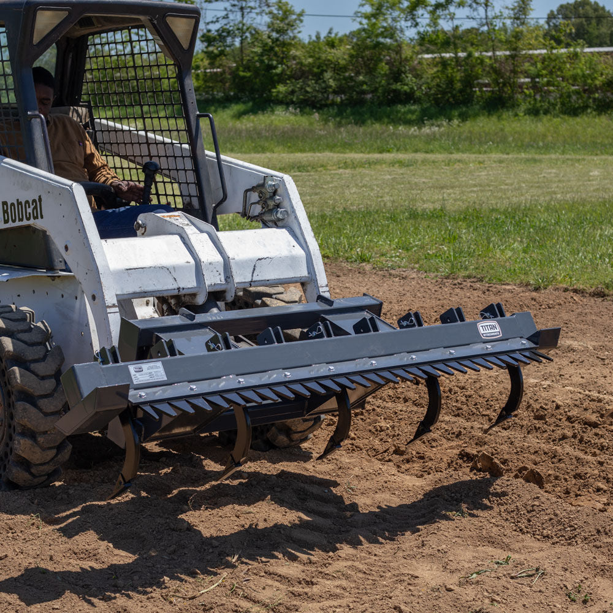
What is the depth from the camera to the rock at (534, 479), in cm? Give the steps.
Opposite edges: (522, 475), (544, 485)
Real size across the line of sight ≈ 12.3 cm
Apparent size = √((544 − 522)² + (485 − 475)²) = 24 px
Focal length ≈ 850 px
Depth = focal length × real size ÷ apparent size = 850 × 12.3 ÷ 24 = 435.6 cm
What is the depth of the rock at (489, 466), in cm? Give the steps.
Opposite edges: (473, 461), (504, 473)
Real size across the line of sight ≈ 17.8 cm
Apparent size = √((504 − 473)² + (473 − 461)²) = 33 px
Depth = focal length × real size ÷ apparent size = 850 × 17.8 ÷ 33 = 458.5 cm
